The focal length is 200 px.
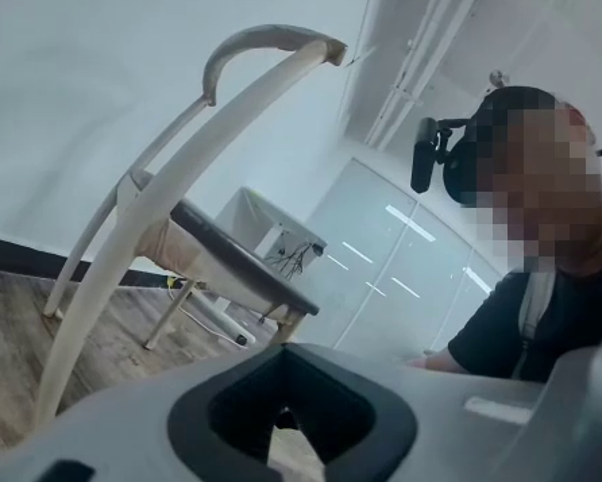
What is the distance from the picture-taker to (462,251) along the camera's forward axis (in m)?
2.609

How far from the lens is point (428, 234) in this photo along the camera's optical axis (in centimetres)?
261.1

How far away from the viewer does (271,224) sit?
1323mm

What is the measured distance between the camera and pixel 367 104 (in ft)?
8.419

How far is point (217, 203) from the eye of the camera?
104.7cm

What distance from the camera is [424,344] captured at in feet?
7.602

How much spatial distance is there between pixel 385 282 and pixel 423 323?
0.780 m

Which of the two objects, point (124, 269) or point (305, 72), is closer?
point (124, 269)

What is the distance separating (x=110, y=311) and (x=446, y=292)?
10.888ft

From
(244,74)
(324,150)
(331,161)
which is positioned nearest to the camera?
(244,74)

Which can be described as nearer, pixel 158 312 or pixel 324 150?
pixel 158 312

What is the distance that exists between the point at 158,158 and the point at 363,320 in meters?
2.475

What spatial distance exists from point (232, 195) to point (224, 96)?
587 millimetres

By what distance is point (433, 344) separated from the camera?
2.326 meters

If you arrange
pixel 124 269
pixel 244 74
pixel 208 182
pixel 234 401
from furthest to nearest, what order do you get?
pixel 208 182, pixel 244 74, pixel 124 269, pixel 234 401

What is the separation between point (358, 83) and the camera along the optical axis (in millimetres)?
1901

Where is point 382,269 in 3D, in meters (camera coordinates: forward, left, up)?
(2.459, -1.018, -0.346)

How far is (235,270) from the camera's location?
0.687 ft

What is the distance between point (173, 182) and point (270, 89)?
12.5 centimetres

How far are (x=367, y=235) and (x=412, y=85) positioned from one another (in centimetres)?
177.9

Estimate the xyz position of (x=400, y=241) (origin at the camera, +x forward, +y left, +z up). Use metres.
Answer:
(2.552, -1.293, 0.005)

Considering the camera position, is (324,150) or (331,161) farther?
(331,161)

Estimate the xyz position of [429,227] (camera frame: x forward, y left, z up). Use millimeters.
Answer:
(2632, -1795, 194)
